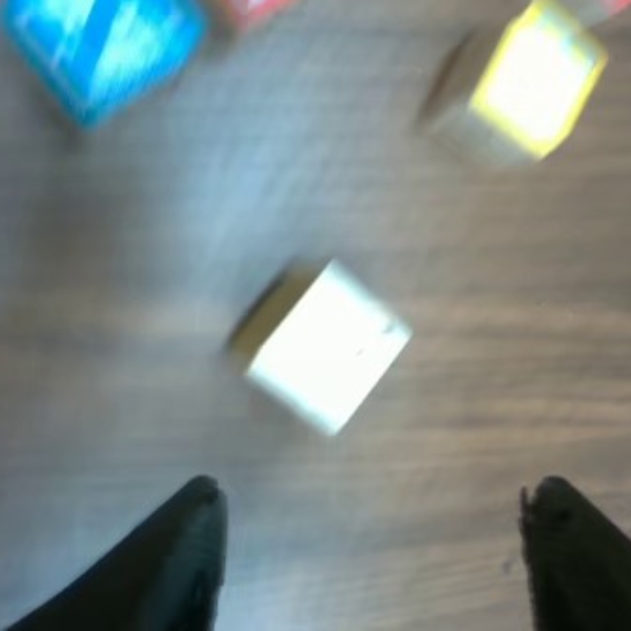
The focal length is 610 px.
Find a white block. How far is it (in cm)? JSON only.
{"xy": [320, 340], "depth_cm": 15.4}
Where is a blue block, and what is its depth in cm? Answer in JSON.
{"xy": [102, 19], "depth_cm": 13.0}
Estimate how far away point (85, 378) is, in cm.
16.3
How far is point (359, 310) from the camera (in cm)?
15.8
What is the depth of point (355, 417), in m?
0.193
